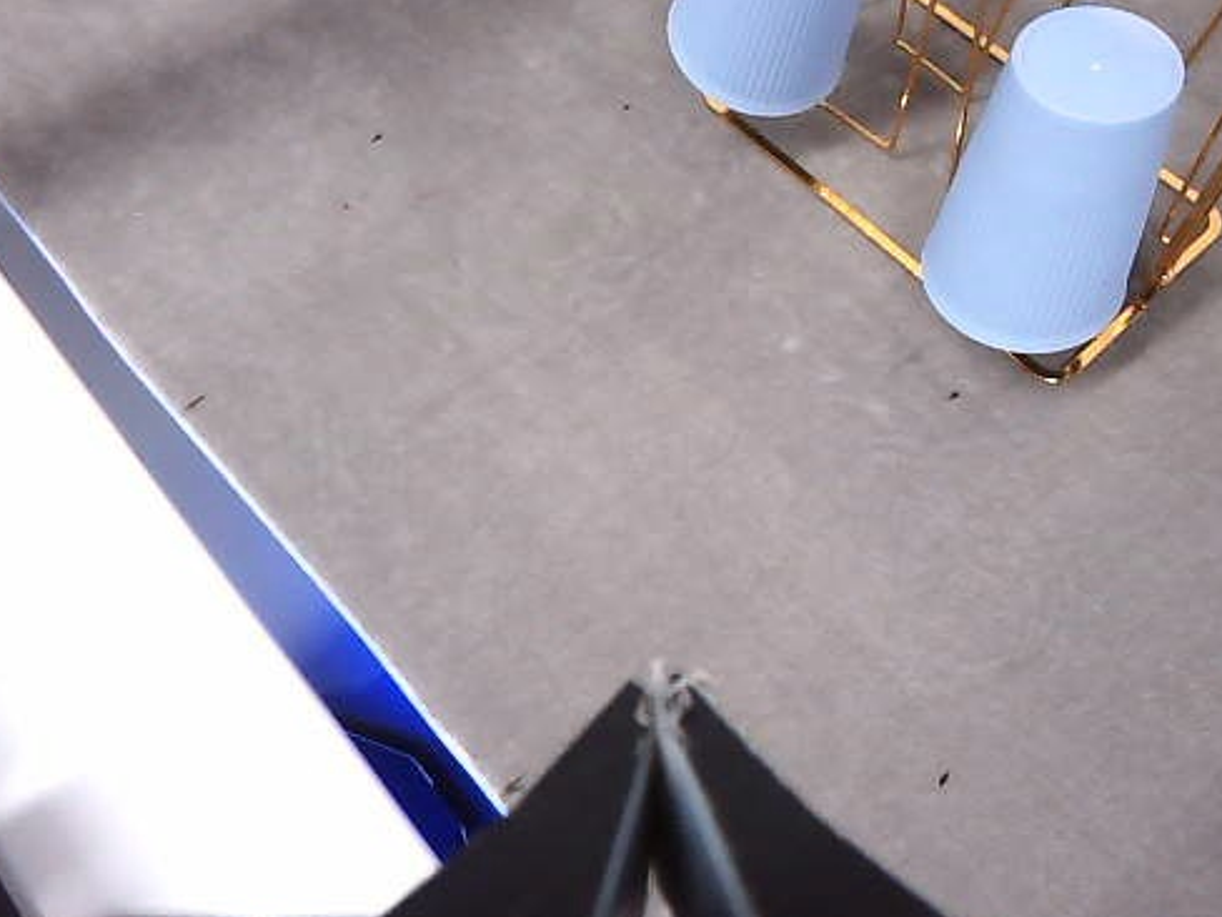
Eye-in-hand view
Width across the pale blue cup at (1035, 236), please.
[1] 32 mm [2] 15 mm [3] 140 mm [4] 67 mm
4
